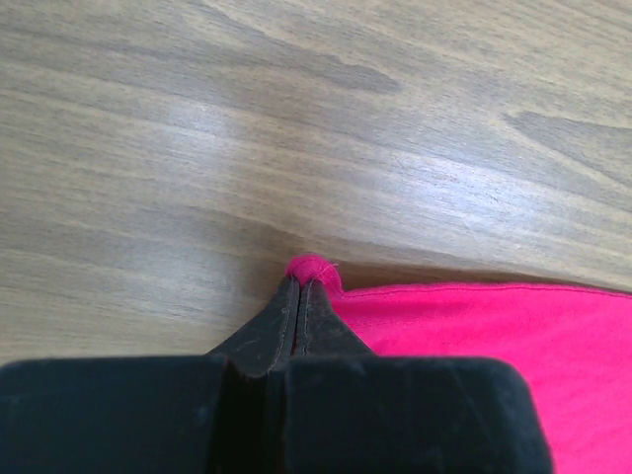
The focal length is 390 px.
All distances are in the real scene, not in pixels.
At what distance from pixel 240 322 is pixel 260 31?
12.2 centimetres

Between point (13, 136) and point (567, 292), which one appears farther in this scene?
point (567, 292)

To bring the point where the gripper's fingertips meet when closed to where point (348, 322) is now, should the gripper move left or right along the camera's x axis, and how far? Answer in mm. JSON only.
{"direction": "right", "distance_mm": 19}

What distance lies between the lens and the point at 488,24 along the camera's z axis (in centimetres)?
15.4

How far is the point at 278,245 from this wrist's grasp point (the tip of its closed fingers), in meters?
0.028

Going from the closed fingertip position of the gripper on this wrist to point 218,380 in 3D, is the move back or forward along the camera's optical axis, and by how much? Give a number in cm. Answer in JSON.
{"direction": "back", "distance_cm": 11.2}

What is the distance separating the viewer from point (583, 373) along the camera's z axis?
214 millimetres

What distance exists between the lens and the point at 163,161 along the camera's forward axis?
6.02 inches

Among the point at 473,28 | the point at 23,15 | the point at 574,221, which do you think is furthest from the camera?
the point at 574,221

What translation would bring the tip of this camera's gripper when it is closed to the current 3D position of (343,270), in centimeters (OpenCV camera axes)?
(1.7, -0.4, 2.8)

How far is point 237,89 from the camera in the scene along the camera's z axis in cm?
14.9

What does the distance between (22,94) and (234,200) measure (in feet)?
0.277

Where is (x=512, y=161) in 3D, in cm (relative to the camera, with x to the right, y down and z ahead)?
(8.7, -3.6, 17.3)

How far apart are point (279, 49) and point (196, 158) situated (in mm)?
53

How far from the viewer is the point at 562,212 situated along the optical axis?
184mm

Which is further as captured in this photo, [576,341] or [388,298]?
[576,341]

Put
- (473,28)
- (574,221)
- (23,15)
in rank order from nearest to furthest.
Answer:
(23,15) → (473,28) → (574,221)

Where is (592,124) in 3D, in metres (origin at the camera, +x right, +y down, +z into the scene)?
(0.124, -0.053, 0.173)

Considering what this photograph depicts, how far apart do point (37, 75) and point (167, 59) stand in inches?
1.83

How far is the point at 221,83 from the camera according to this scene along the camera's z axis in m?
0.147

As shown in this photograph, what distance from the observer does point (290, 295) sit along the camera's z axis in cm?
11.9

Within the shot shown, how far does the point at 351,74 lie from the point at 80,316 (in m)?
0.154

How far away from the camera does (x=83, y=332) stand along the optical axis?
0.170 metres

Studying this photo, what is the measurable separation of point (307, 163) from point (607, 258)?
162mm

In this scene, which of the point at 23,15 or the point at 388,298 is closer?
the point at 23,15

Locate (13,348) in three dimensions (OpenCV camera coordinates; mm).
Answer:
(-134, 46, 168)

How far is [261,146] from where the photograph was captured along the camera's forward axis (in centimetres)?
15.6
